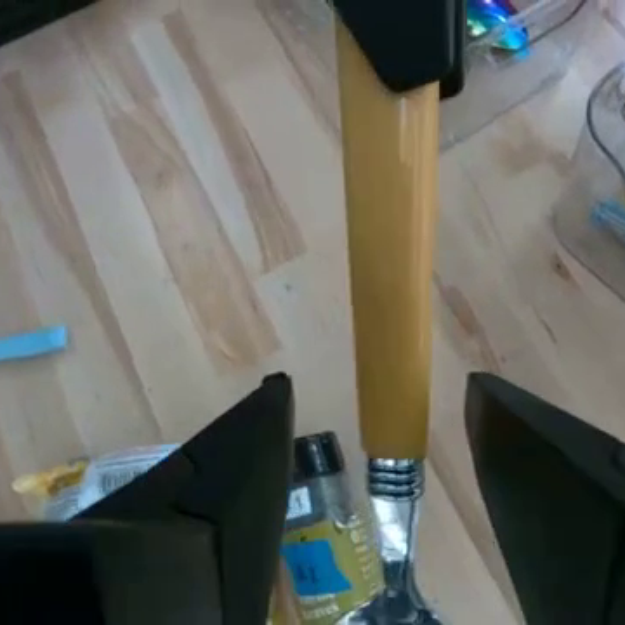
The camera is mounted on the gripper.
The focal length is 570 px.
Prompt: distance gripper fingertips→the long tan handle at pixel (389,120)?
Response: 5.3 cm

